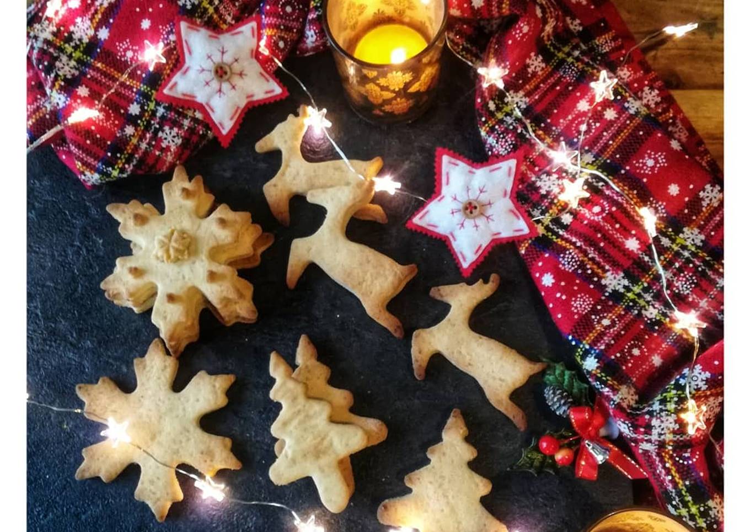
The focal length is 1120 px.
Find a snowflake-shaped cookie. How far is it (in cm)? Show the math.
Position in the image: (185, 261)
Opposite edges: (179, 166), (189, 342)
Span in the image = sqrt((189 - 179)**2 + (342 - 166)**2) = 176 px
Physical span ~ 9.2 cm
Depth = focal length * physical span / span in the image = 1120 * 9.2 / 176 = 58.5 cm
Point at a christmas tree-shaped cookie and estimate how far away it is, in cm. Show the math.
Position in the image: (312, 440)
Opposite edges: (272, 354), (343, 507)
Span in the image = sqrt((343 - 272)**2 + (507 - 354)**2) = 169 px
Physical span ~ 8.6 cm
Depth = focal length * physical span / span in the image = 1120 * 8.6 / 169 = 57.0 cm
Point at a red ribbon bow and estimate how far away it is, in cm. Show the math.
Position in the image: (598, 444)
Opposite edges: (575, 407), (631, 479)
Span in the image = sqrt((631 - 575)**2 + (479 - 407)**2) = 91 px
Physical span ~ 4.6 cm
Depth = focal length * physical span / span in the image = 1120 * 4.6 / 91 = 56.6 cm
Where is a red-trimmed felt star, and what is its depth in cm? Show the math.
Position in the image: (220, 75)
Opposite edges: (183, 18), (245, 112)
Span in the image = sqrt((245 - 183)**2 + (112 - 18)**2) = 113 px
Physical span ~ 6.0 cm
Depth = focal length * physical span / span in the image = 1120 * 6.0 / 113 = 59.5 cm
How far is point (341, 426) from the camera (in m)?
0.57
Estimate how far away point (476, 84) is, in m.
0.60
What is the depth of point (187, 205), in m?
0.59
